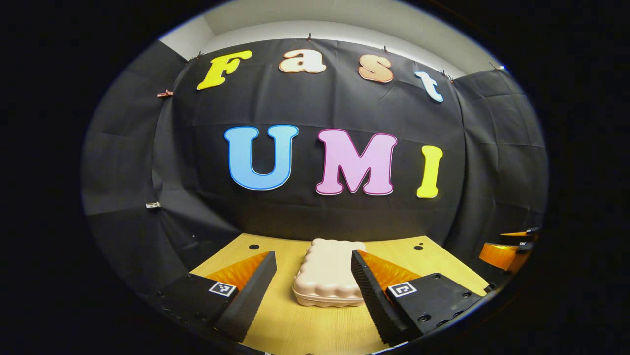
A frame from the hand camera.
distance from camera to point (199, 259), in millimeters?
Around 567 mm
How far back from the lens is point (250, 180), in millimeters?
Around 649 mm
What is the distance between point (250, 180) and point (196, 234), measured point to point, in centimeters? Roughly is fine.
Around 52 cm
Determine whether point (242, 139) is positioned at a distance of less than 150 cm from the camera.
Yes
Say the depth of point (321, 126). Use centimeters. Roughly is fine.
Around 65 cm
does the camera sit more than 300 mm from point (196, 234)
Yes
